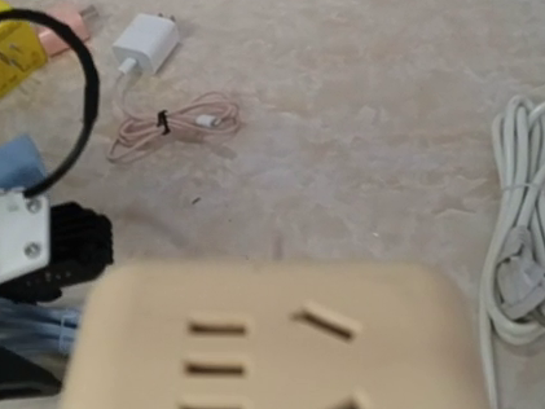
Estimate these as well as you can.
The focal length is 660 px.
Prompt: Is the claim 'the beige socket block at pixel (206, 361) is nearer the camera than the plug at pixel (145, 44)' false?
Response: no

Prompt: Which border of the frame, left or right, lies nearest the plug?
Response: left

Prompt: Rotate this image 180 degrees: would the plug then appear higher than the beige socket block at pixel (206, 361)?
Response: no

Prompt: Is the plug lost if only the left half of the frame is kept?
Response: no

